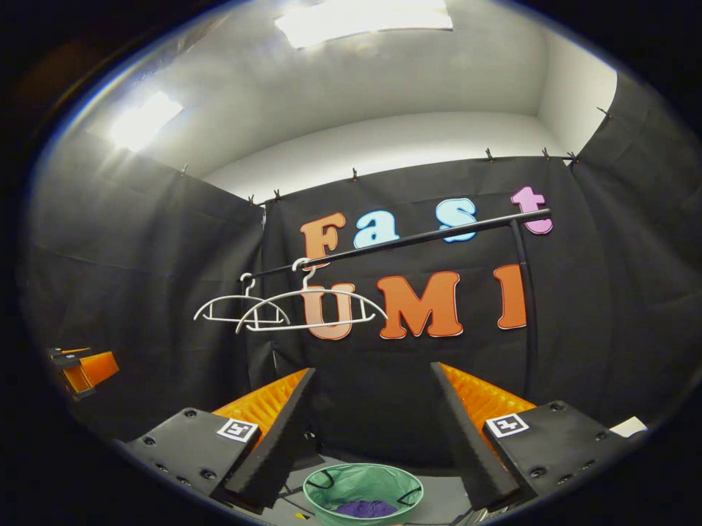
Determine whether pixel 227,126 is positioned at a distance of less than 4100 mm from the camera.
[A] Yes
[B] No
A
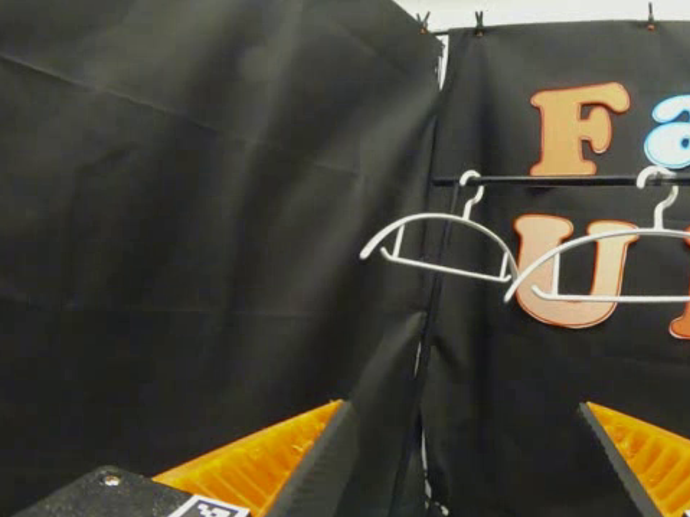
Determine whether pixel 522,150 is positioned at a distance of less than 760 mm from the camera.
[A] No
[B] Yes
A
